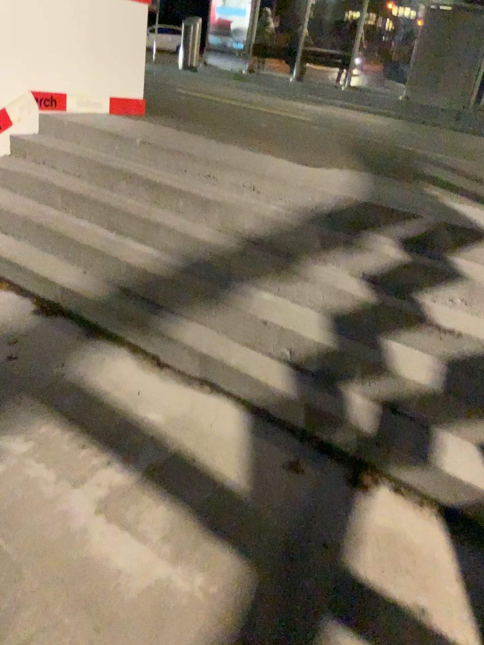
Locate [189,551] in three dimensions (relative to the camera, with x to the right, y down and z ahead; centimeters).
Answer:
(-17, 76, 173)

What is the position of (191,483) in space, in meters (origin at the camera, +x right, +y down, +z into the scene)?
(-0.18, 0.63, 1.99)

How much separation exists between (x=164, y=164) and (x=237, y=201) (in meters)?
0.80

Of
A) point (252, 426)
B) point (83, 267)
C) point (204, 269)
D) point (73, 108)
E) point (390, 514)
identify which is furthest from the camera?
point (73, 108)

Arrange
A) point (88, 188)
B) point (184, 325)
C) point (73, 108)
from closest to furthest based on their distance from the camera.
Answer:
point (184, 325) → point (88, 188) → point (73, 108)

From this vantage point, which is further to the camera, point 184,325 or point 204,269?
point 204,269

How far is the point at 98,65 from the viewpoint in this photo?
15.6 ft

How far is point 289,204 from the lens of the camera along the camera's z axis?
3.25 meters

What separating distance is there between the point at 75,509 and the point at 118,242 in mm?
1871

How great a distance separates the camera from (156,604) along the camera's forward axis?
155 cm

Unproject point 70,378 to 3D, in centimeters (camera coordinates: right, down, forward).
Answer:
(-79, 29, 246)

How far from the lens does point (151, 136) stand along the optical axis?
4.25 meters

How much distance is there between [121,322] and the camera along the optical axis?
2.85 meters

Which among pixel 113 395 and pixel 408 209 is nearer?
pixel 113 395

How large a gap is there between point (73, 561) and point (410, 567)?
3.63 ft

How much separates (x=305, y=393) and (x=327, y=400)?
110 mm

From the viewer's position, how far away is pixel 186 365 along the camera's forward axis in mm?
2623

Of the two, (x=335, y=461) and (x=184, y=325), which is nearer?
(x=335, y=461)

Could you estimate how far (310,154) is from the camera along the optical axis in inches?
184

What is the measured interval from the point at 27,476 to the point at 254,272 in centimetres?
156

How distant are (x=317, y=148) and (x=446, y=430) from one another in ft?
11.0

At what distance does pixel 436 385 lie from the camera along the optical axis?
2.32 metres

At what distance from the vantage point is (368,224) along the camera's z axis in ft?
10.0
